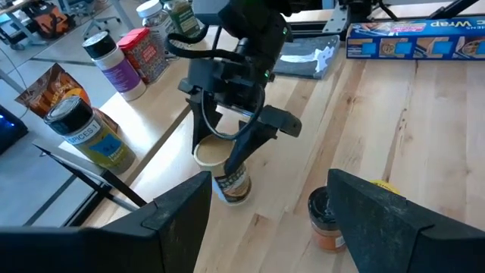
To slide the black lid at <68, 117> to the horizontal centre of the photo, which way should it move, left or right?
right

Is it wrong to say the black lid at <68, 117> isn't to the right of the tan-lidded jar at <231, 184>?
no

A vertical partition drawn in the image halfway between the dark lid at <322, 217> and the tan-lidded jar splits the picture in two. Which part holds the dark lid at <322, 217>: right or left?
right

